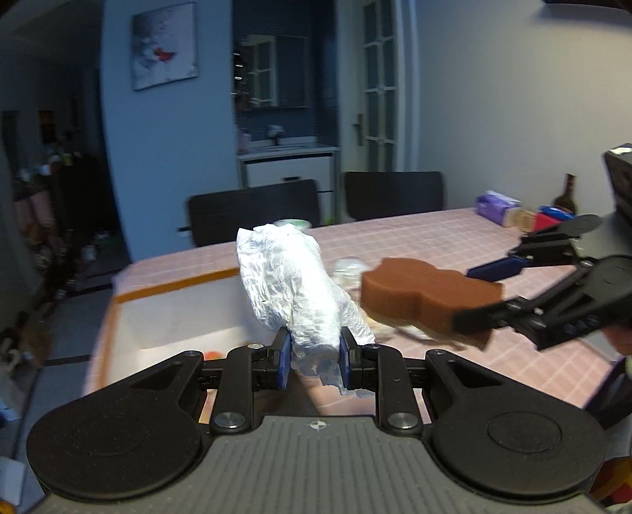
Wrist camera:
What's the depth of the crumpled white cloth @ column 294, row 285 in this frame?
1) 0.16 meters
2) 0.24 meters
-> 1
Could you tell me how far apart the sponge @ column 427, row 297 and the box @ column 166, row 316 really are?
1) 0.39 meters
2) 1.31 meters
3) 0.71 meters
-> 1
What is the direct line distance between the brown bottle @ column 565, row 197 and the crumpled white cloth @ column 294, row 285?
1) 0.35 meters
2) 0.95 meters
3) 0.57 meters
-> 2
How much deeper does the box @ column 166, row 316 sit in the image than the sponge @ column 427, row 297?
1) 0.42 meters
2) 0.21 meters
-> 2
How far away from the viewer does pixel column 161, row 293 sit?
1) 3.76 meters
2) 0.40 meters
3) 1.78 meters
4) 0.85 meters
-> 2
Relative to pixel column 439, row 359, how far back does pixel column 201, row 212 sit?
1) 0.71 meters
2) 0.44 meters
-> 1
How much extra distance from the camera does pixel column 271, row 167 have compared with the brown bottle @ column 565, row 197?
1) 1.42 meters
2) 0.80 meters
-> 1
